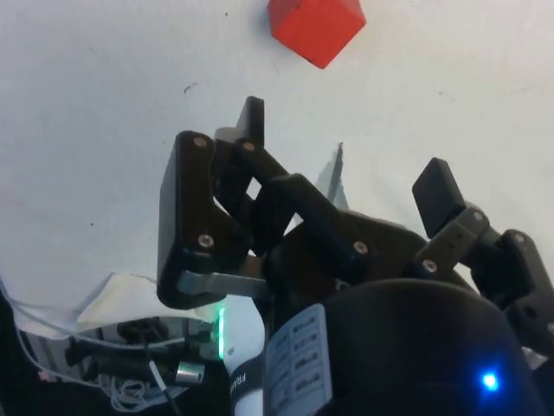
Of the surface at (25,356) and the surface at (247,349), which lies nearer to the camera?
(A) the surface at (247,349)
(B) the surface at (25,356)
A
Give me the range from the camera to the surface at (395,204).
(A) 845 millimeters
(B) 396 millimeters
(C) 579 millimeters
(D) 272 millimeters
C
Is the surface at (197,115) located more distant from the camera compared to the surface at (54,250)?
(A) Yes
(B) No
B
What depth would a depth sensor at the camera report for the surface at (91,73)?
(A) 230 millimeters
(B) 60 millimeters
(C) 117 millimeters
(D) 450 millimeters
D
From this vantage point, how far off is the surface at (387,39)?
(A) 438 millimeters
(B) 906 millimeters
A
